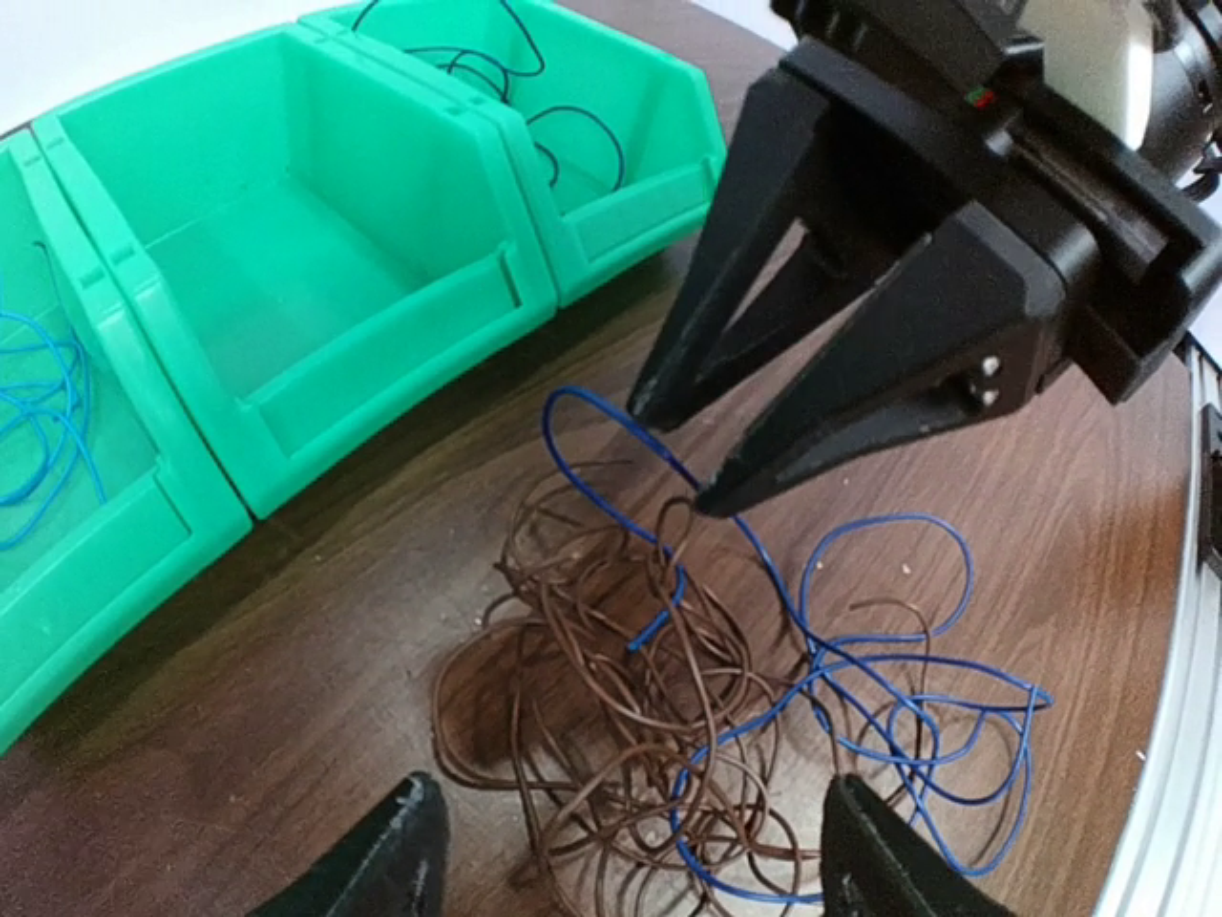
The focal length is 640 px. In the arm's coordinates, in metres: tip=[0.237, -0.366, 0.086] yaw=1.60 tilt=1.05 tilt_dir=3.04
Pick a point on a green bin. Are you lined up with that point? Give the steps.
Green bin: pixel (312, 228)
Going straight down, the gripper lands at: (568, 833)
Offset right in the image ≈ -0.129 m
Offset up in the image ≈ 0.216 m
Image right, in the arm's axes = (cos(yaw), sin(yaw)) = (cos(1.60), sin(1.60)) = (-0.029, 1.000)
Image up, in the arm's axes = (-sin(yaw), cos(yaw)) = (-1.000, -0.029)
Move = offset right × image right + offset up × image up = -0.129 × (-0.029, 1.000) + 0.216 × (-1.000, -0.029) = (-0.212, -0.135) m
Goal = tip + move = (0.237, -0.366) + (-0.212, -0.135) = (0.025, -0.501) m
Length of the move = √((-0.212)² + (-0.135)²) = 0.251 m
Lined up (within 0.02 m)? 0.251 ≥ 0.02, so no
